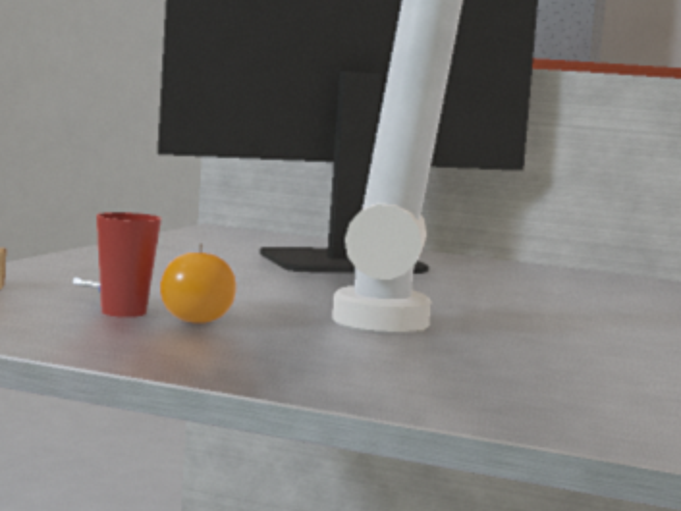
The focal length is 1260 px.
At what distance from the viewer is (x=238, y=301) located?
1.500 m

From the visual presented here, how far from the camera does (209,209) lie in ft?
7.140

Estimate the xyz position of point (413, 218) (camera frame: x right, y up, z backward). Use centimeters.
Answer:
(8.0, 4.0, -137.0)

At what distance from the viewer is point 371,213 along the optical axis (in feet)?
4.473

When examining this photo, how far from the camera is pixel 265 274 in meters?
1.702

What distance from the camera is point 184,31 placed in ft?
5.623

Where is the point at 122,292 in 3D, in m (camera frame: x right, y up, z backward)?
(-0.235, -0.039, -1.361)

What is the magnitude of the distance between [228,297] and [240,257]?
0.493m

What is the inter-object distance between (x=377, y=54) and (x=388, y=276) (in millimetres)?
541

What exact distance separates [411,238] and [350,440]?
0.364 m

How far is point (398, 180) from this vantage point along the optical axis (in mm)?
1368

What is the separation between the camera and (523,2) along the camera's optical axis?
6.150ft

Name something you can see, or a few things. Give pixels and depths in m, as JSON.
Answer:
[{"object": "monitor", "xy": [323, 47], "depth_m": 1.783}, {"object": "cup", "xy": [126, 261], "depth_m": 1.353}]

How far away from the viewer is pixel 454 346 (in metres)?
1.338
